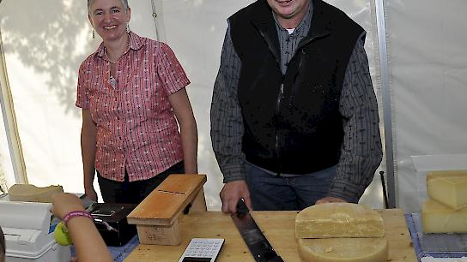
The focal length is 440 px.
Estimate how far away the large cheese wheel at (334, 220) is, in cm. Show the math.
Edge pixels: (294, 221), (383, 220)
Physical size ≈ 25.7 cm
Apparent size = √((383 - 294)² + (221 - 220)²) = 89 px
Distance from the camera = focal length × physical size / apparent size = 440 × 25.7 / 89 = 127.1 cm
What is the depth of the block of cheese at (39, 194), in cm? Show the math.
Edge pixels: (7, 190), (64, 192)
Physical size ≈ 22.2 cm
Apparent size = √((64 - 7)² + (192 - 190)²) = 57 px
Distance from the camera = focal length × physical size / apparent size = 440 × 22.2 / 57 = 171.4 cm
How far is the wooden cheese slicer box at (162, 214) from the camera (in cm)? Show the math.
Edge pixels: (139, 242), (206, 178)
Physical size ≈ 31.6 cm
Apparent size = √((206 - 139)² + (242 - 178)²) = 93 px
Distance from the camera = focal length × physical size / apparent size = 440 × 31.6 / 93 = 149.5 cm
